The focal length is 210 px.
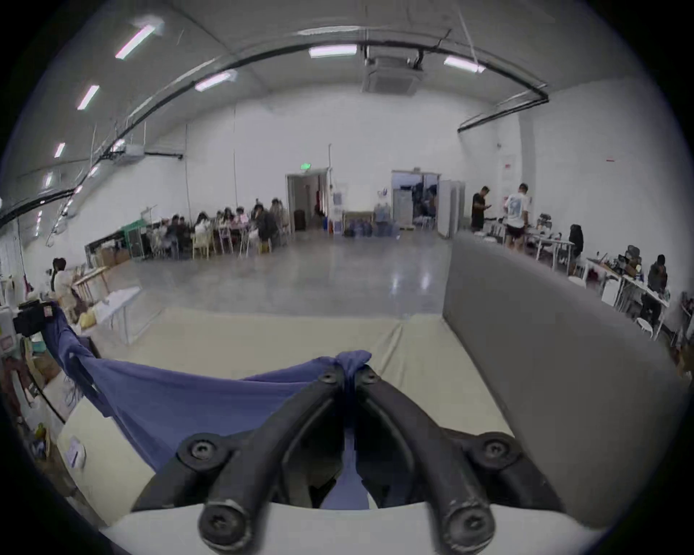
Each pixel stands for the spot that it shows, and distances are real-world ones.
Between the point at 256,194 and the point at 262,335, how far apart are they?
6650 mm

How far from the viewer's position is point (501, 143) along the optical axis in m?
4.937

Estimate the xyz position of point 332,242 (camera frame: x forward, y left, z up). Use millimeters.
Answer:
(5557, 390, 970)

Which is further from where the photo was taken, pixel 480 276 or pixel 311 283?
pixel 311 283

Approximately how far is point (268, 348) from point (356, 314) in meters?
1.297

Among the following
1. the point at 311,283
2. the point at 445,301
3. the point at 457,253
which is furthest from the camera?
the point at 311,283

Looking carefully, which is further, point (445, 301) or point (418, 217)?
point (418, 217)

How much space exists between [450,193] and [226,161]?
757.1 cm

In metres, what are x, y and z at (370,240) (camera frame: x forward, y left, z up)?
(5.681, -0.666, 1.046)

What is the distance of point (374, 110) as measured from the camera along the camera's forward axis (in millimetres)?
5158

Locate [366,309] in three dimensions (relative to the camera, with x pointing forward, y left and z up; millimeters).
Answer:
(2231, -213, -346)

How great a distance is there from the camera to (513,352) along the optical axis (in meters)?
0.507

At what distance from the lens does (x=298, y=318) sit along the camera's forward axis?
3.885 ft

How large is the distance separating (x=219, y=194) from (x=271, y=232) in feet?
12.918

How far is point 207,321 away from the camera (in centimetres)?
112.2

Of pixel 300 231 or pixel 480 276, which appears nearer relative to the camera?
pixel 480 276

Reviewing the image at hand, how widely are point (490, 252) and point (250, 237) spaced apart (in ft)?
15.113

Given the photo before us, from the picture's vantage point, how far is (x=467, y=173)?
18.913ft

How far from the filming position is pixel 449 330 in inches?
39.52

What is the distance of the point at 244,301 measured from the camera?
2404mm

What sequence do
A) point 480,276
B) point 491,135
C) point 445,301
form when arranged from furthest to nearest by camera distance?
point 491,135 > point 445,301 > point 480,276

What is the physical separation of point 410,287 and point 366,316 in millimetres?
976

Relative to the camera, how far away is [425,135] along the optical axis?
5399 mm
